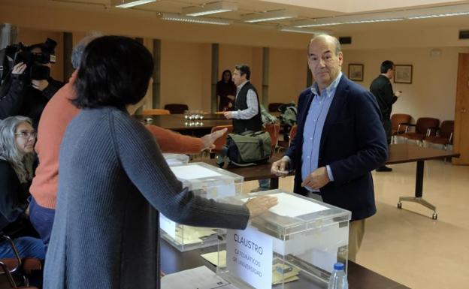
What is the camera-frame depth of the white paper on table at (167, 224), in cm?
210.5
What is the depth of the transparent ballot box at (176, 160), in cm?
259.4
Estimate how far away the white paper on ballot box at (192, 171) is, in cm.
218.4
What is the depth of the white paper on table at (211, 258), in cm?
185.0
